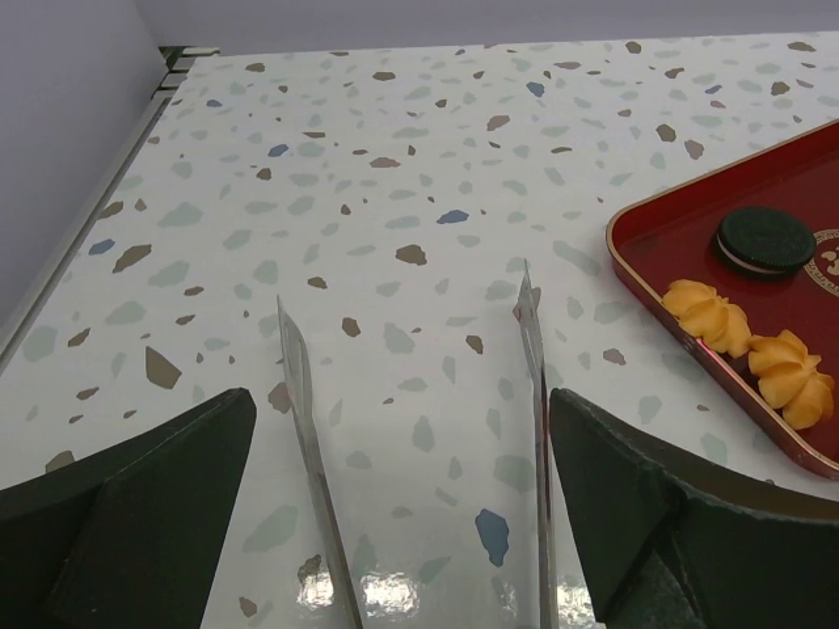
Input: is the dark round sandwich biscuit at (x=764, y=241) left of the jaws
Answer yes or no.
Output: No.
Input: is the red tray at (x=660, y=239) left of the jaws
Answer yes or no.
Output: No.
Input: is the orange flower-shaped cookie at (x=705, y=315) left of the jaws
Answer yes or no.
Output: No.
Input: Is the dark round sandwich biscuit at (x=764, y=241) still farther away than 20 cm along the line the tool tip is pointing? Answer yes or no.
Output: No.
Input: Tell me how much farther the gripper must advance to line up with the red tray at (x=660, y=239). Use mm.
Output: 144 mm.
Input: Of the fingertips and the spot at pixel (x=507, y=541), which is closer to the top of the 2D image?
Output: The fingertips.
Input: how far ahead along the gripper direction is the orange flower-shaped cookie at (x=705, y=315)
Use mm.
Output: 70 mm.
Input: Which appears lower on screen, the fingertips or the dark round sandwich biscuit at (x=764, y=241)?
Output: The fingertips.
